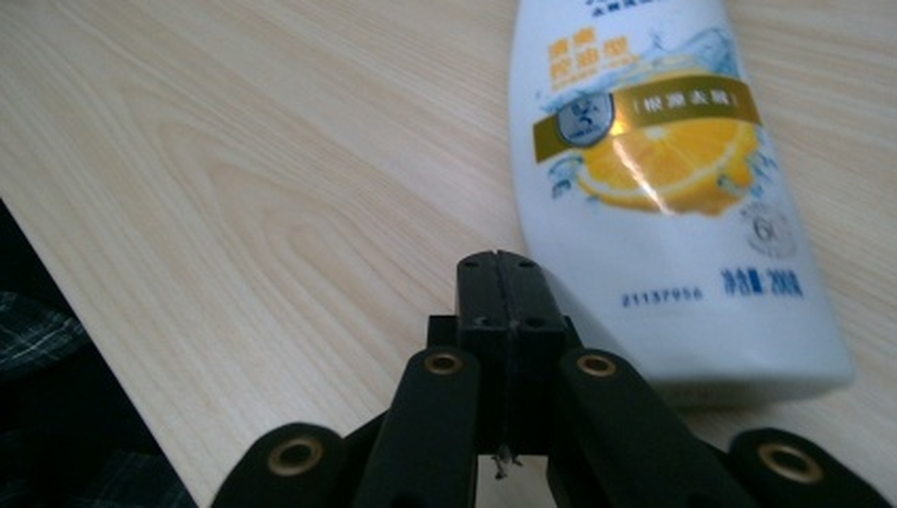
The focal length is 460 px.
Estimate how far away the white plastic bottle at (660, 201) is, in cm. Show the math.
True span ≈ 5.9 cm
Opposite edges: (529, 249), (778, 159)
Span in pixels = √((778 - 529)² + (249 - 159)²) = 265 px
Depth = focal length × true span / span in pixels = 460 × 5.9 / 265 = 10.2 cm
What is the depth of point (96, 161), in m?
0.198
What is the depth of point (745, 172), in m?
0.096
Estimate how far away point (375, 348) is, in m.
0.132
